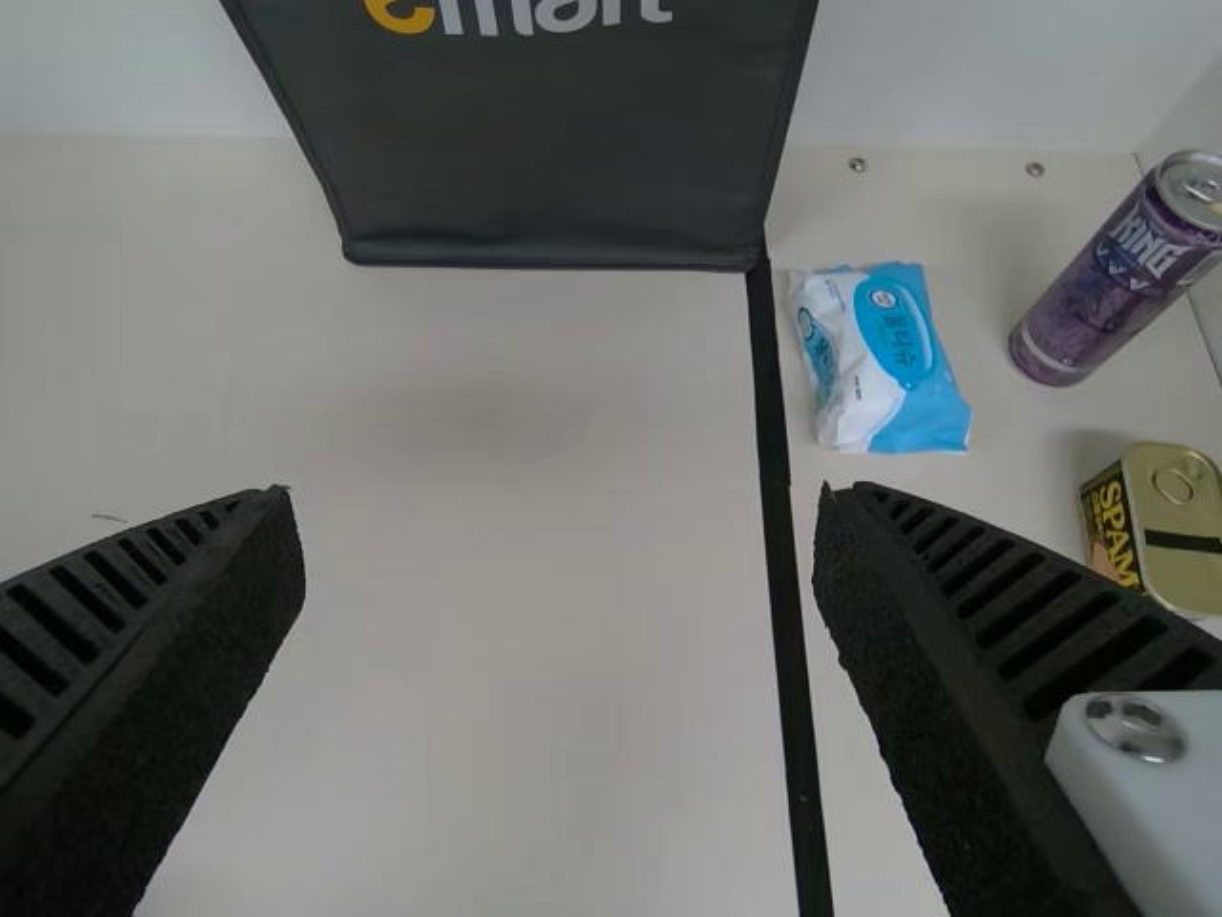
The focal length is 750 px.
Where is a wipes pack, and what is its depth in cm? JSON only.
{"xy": [888, 396], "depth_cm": 43.9}
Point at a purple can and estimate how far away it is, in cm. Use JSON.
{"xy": [1156, 247], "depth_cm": 38.7}
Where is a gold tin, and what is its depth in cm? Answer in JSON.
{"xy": [1152, 507], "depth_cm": 41.9}
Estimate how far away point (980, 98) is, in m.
0.554
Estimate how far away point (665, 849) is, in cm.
38.3
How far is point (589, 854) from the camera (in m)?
0.382
